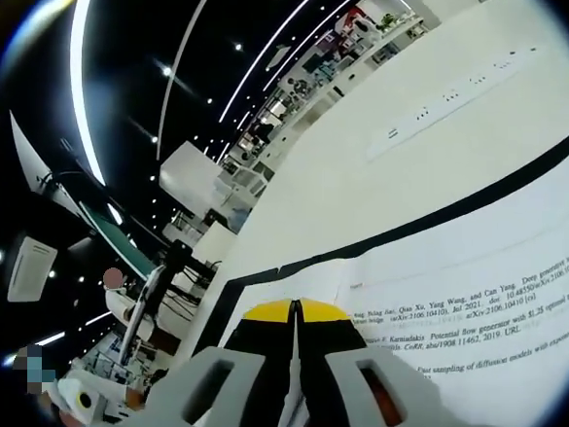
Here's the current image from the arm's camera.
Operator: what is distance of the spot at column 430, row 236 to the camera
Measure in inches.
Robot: 3.2 in, roughly.
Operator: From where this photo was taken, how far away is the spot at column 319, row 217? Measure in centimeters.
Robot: Roughly 21.8 cm.
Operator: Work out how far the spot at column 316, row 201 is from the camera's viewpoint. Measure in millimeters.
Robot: 251 mm from the camera.
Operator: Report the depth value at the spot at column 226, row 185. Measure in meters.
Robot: It's roughly 3.662 m from the lens.
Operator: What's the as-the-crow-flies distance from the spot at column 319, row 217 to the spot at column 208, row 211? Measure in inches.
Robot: Roughly 169.0 in in a straight line.
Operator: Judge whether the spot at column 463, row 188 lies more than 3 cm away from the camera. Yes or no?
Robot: yes
